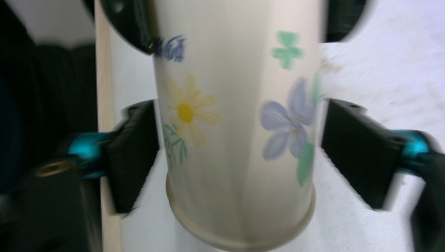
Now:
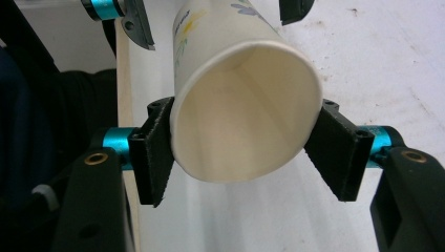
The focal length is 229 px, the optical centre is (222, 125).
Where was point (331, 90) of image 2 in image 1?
[343, 84]
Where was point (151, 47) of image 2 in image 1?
moved
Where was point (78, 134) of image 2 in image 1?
[53, 119]
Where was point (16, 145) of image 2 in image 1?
out of view
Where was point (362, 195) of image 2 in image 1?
hidden
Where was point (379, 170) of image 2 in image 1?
hidden
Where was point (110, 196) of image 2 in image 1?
on the gripper
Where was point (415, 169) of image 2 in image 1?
on the gripper
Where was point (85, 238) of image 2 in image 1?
on the gripper
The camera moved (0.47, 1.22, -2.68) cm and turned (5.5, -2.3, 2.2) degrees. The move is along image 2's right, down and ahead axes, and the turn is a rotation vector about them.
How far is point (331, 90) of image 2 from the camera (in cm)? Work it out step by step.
In image 1: (343, 84)
Lens distortion: small
Without the rotation = (343, 84) rotated by (-5.5, 2.3, -2.2) degrees = (352, 101)
Disparity in x = 352 - 331 = 21 px
Pixels from centre = 352 - 222 = 130 px
Depth = (focal length * move right - pixels from centre * move ahead) / disparity = (229 * 0.47 - 130 * (-2.68)) / 21 = (107.63 - (-348.4)) / 21 = 456.03 / 21 = 21.7 cm
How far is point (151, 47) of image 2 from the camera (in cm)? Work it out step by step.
In image 1: it moved, so can't triangulate
Depth ≈ 11.6 cm
